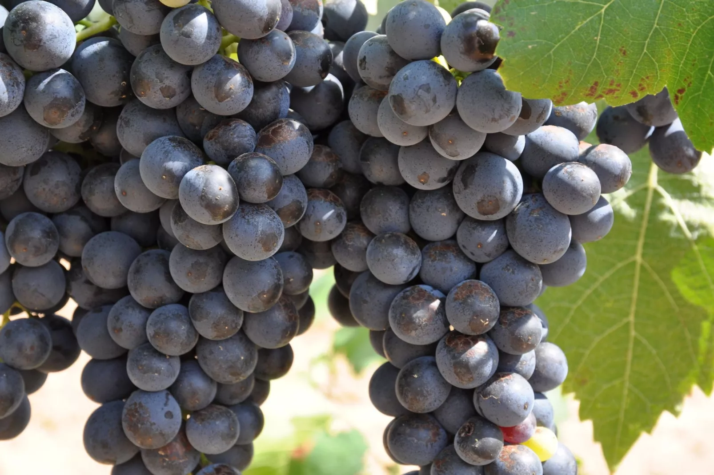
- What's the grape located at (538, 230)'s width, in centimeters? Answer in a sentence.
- That'd be about 1.4 centimeters.
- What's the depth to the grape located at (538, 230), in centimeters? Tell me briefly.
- About 24.3 centimeters from the camera.
